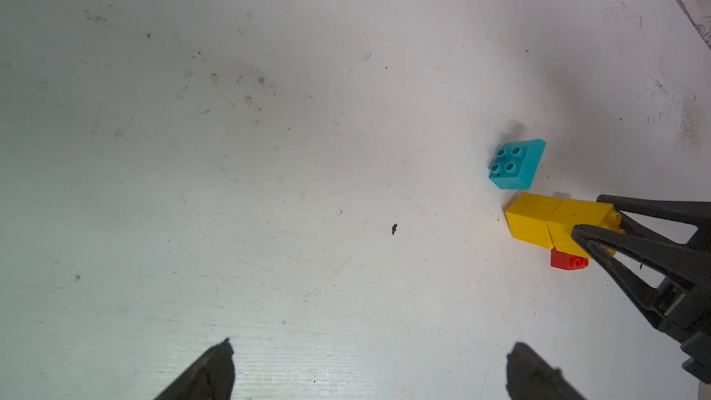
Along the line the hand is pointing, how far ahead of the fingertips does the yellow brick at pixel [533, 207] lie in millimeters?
186 millimetres
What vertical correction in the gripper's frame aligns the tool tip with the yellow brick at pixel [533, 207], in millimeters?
down 63 millimetres
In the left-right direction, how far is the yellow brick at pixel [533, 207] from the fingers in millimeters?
right 149 millimetres
